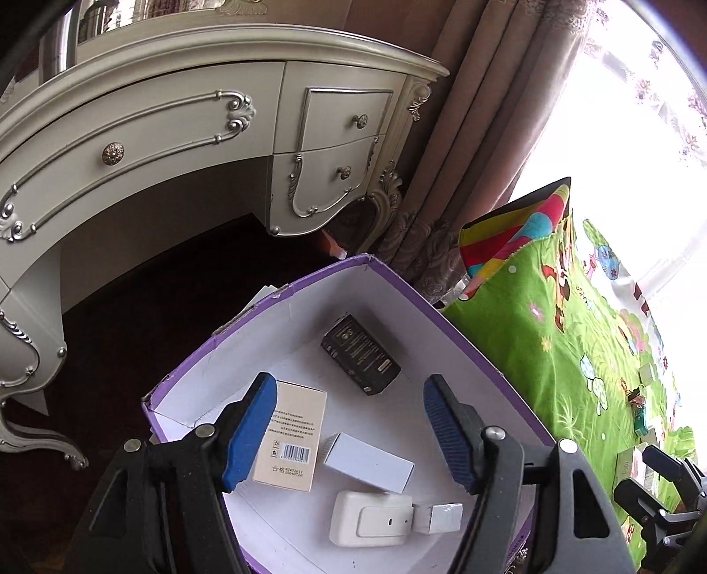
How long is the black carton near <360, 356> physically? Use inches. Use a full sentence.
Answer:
The physical length of the black carton near <360, 356> comes to roughly 3.4 in.
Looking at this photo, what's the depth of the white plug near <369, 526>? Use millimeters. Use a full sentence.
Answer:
The camera sees the white plug near <369, 526> at a depth of 198 mm.
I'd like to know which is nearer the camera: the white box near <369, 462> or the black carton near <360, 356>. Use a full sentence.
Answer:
Of the two, the white box near <369, 462> and the black carton near <360, 356>, the one nearest the camera is the white box.
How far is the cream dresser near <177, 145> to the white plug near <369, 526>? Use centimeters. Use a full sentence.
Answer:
A string stretched from the cream dresser near <177, 145> to the white plug near <369, 526> would measure 47.1 cm.
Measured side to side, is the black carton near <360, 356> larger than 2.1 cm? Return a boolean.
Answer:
true
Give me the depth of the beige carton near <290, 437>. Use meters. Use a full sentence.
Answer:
The estimated depth of the beige carton near <290, 437> from the camera is 0.212 m.
